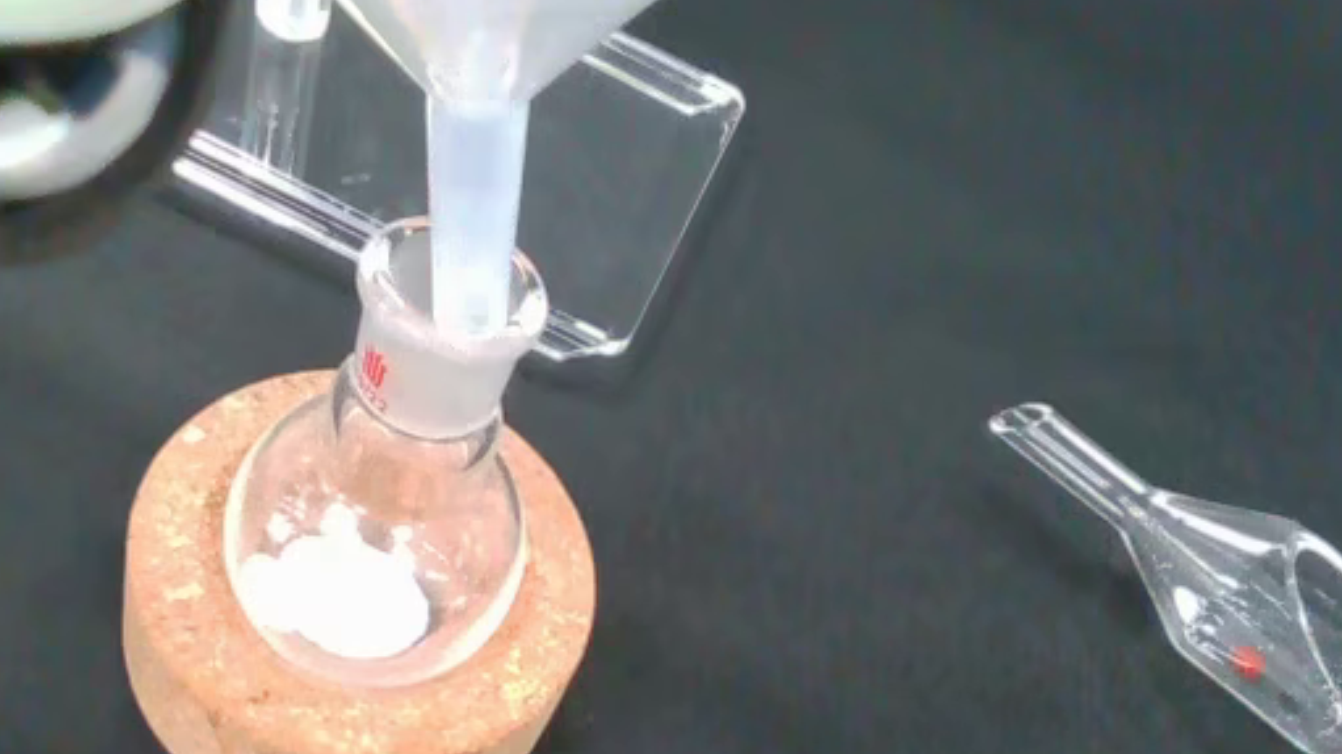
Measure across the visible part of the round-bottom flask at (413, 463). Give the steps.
Real span ≈ 3.8 cm
Endpoints: (285, 420), (516, 498)
Span in pixels = √((516 - 285)² + (498 - 420)²) = 244 px
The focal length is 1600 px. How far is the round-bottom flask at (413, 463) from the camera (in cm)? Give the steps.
Distance = focal length × real span / span in pixels = 1600 × 3.8 / 244 = 24.9 cm
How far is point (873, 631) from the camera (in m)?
0.32
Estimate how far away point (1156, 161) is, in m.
0.43
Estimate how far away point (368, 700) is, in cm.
25.2
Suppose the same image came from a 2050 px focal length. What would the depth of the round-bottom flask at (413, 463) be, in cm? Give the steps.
Distance = focal length × real span / span in pixels = 2050 × 3.8 / 244 = 31.9 cm
